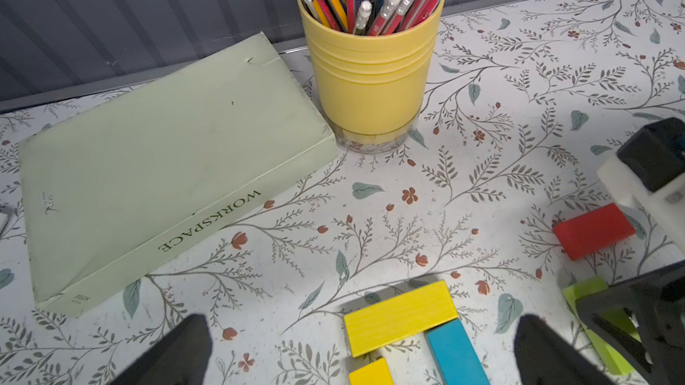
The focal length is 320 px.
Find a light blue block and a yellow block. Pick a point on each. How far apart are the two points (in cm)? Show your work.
Light blue block: pixel (467, 384), depth ≈ 23.6 cm
Yellow block: pixel (413, 312), depth ≈ 26.2 cm
Difference across the image ≈ 5.1 cm
Depth difference = 26.2 - 23.6 = 2.6 cm
Straight-line distance = sqrt(difference across the image^2 + depth difference^2) = sqrt(5.1^2 + 2.6^2) = 5.7 cm
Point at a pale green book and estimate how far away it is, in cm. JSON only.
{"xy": [145, 173], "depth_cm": 30.5}
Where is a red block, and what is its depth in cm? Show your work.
Position in the image: (598, 228)
Edge pixels: (562, 244), (625, 217)
Size in pixels = sqrt((625 - 562)^2 + (244 - 217)^2) = 69 px
True size ≈ 6.5 cm
Depth = focal length * true size / size in pixels = 320 * 6.5 / 69 = 30.1 cm
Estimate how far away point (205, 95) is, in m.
0.352
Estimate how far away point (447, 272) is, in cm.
29.0
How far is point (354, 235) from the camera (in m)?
0.310
